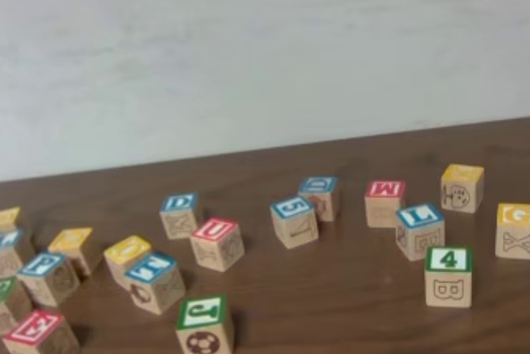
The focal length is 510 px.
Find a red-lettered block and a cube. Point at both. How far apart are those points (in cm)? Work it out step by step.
Red-lettered block: pixel (41, 342), depth ~ 33.1 cm
Cube: pixel (448, 259), depth ~ 34.5 cm
Difference across the image ~ 27.3 cm
Depth difference = 34.5 - 33.1 = 1.4 cm
Total distance = sqrt(difference across the image**2 + depth difference**2) = sqrt(27.3**2 + 1.4**2) = 27.3 cm
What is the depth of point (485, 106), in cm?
60.2
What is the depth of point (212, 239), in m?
0.408
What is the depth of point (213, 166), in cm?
60.3
